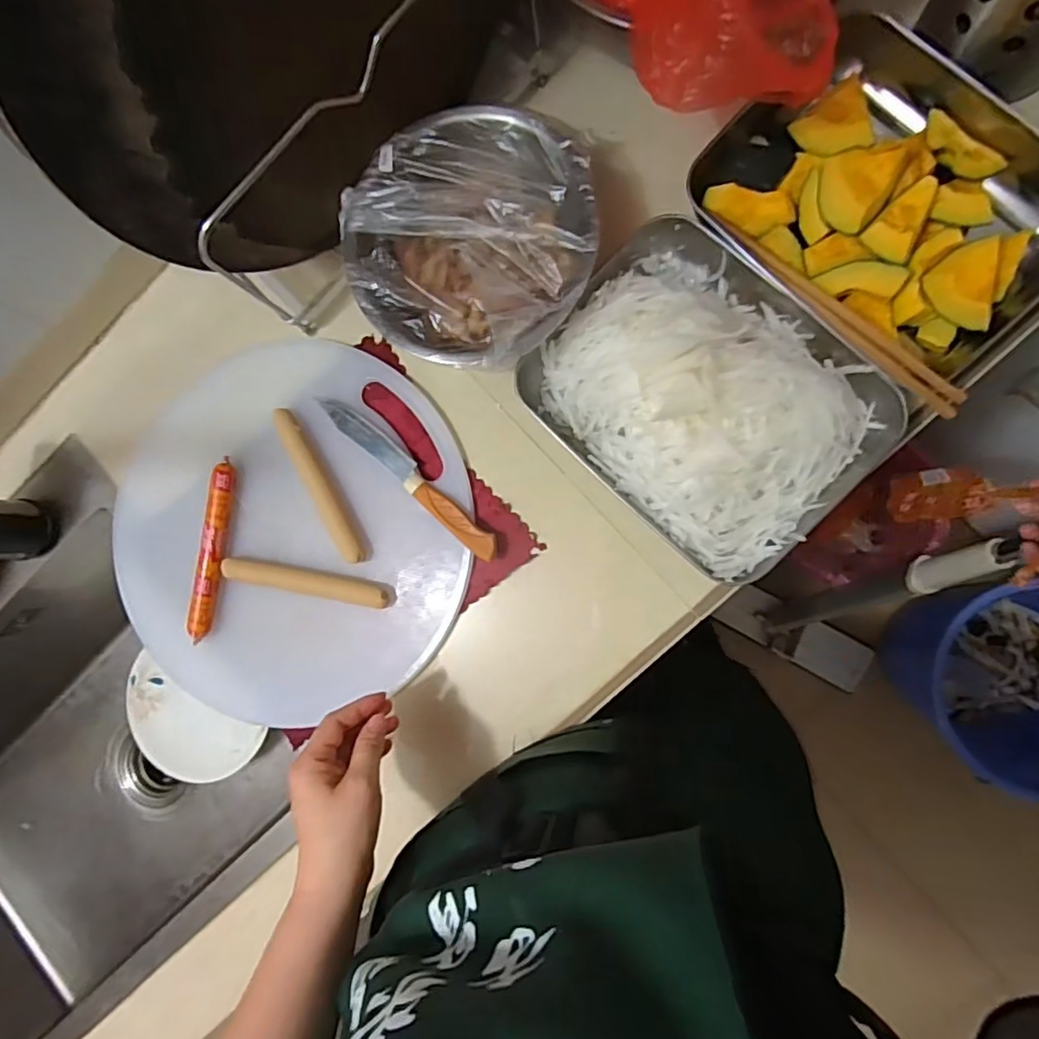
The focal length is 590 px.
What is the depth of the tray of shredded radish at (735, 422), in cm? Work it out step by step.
Endpoints: (591, 281), (842, 500)
Physical span ≈ 25.8 cm
Span in the image = √((842 − 591)² + (500 − 281)²) = 333 px
Depth = focal length × physical span ÷ span in the image = 590 × 25.8 ÷ 333 = 45.7 cm
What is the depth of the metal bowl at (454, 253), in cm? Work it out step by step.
Endpoints: (471, 105), (471, 367)
Physical span ≈ 21.4 cm
Span in the image = 367 − 105 = 262 px
Depth = focal length × physical span ÷ span in the image = 590 × 21.4 ÷ 262 = 48.2 cm
